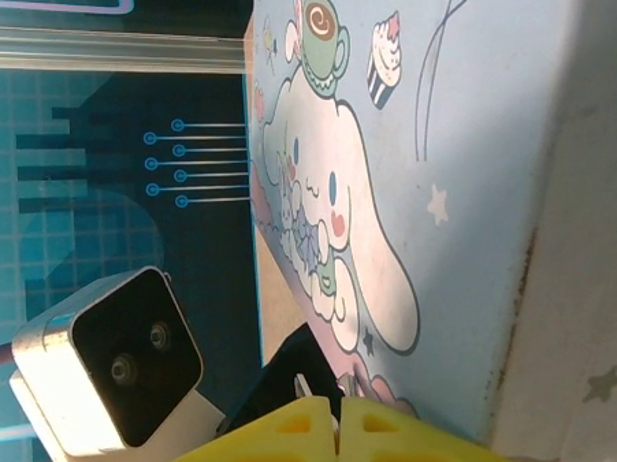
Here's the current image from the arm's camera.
In this photo, does pixel (x=104, y=383) lie less than 10 in from the point the shot was taken from? Yes
Is the camera more than 2 in away from pixel (x=82, y=386)? Yes
distance camera pixel (x=248, y=207)
Roughly is fine. Tell me briefly. The camera depth at pixel (x=248, y=207) is 31 in.
From the camera, how far is pixel (x=96, y=220)? Roughly is fine. Tell me briefly. Measured from the camera, pixel (x=96, y=220) is 29 in away.
Say whether pixel (x=338, y=15) is located less than 2 in from the camera that shot this. No
Find the depth of pixel (x=26, y=449). Roughly is fine. Tell me briefly. The z-distance from the camera to pixel (x=26, y=449) is 28 in.
Are the camera and pixel (x=478, y=123) more than 3 in apart? No
